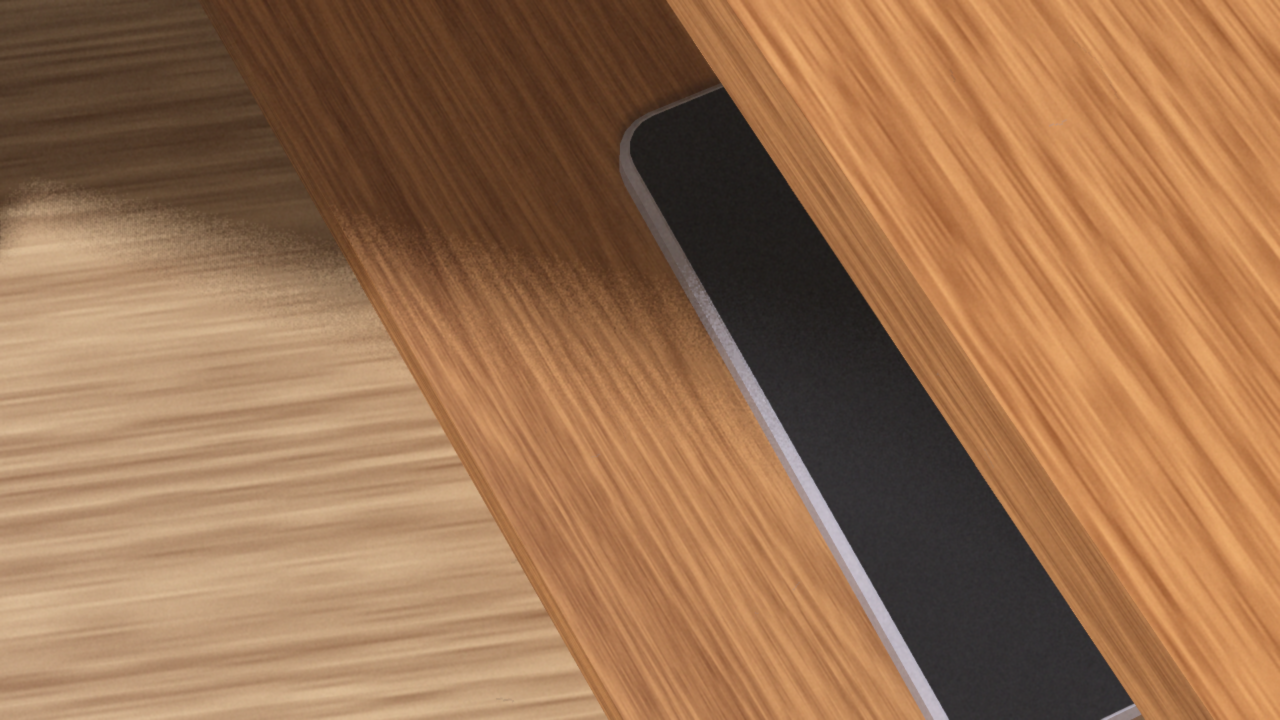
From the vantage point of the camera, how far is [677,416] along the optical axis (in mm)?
514

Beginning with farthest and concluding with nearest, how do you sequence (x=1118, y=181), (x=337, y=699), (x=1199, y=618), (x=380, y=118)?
(x=380, y=118)
(x=337, y=699)
(x=1118, y=181)
(x=1199, y=618)

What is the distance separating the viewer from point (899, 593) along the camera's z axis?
489 mm

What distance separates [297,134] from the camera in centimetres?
54.2

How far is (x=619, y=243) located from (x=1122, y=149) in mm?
284

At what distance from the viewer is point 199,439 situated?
52.7 centimetres

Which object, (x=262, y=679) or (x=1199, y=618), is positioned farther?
(x=262, y=679)

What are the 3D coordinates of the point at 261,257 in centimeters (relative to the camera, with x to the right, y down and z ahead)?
(-7.7, -2.1, 54.6)

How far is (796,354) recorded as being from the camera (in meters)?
0.511

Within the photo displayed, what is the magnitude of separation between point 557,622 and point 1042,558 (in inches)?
10.45

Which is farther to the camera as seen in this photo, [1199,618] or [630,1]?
[630,1]

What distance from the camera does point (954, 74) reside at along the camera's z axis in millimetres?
255

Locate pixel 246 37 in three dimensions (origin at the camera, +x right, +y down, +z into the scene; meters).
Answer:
(-0.081, -0.066, 0.553)

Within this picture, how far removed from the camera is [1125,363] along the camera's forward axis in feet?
0.790

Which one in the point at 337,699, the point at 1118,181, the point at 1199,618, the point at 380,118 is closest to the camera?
the point at 1199,618

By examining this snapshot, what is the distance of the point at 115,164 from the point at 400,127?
0.202ft

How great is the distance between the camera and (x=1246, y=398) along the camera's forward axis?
0.785ft

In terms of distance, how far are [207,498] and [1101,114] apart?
0.301 meters

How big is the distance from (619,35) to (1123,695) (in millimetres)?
173

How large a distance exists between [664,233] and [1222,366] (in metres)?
0.288

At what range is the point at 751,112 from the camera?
267 mm

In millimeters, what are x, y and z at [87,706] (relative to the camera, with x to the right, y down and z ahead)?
(-103, 65, 501)
